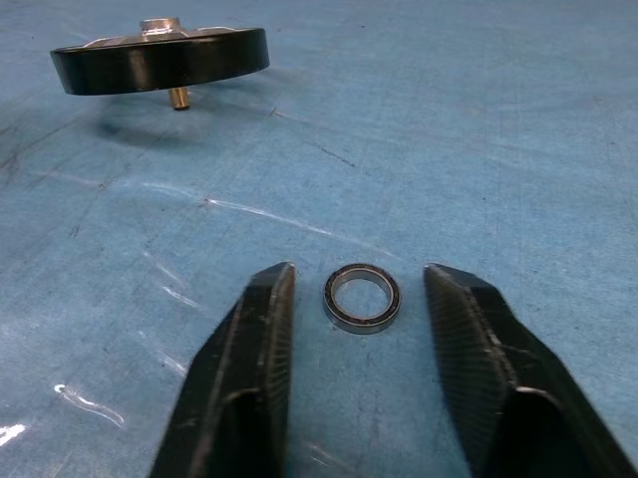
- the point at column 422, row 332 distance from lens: 3.9 inches.
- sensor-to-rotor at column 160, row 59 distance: 5.4 inches.
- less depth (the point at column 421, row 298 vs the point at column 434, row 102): The point at column 421, row 298.
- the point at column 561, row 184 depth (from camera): 5.5 inches.
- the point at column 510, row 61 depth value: 8.5 inches.
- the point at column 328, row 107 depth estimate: 7.1 inches.
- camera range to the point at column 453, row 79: 7.8 inches.
